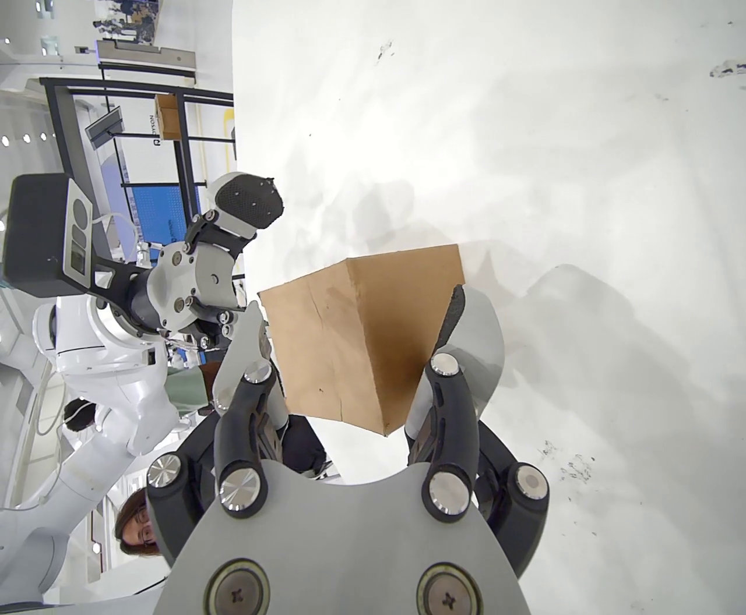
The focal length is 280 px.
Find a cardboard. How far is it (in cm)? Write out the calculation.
Position in the image: (356, 329)
Endpoints: (357, 258), (383, 434)
Span in pixels = √((383 − 357)² + (434 − 258)²) = 178 px
Actual span ≈ 7.9 cm
Depth = focal length × actual span / span in pixels = 280 × 7.9 / 178 = 12.4 cm
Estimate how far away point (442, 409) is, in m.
0.070
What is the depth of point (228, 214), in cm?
21.3
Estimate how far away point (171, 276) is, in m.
0.222
